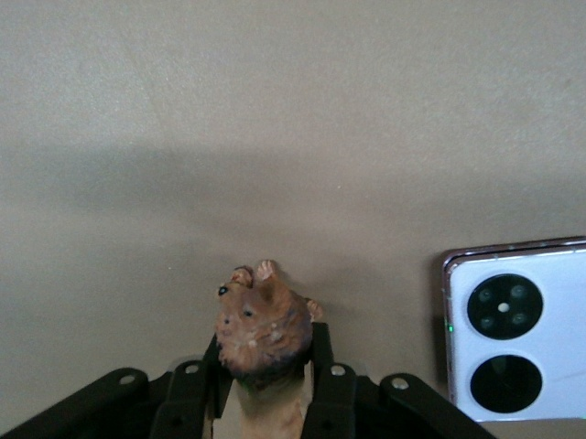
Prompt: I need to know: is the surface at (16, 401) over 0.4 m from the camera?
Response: nope

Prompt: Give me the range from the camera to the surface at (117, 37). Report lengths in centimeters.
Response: It's about 16.1 cm away.

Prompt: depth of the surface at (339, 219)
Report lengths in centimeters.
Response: Maybe 16.8 cm.

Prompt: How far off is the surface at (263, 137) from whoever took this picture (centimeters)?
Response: The surface at (263, 137) sits about 16.4 cm away.

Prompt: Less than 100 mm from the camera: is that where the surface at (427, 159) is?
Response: nope

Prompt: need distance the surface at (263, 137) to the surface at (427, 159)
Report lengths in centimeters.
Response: Roughly 7.5 cm.

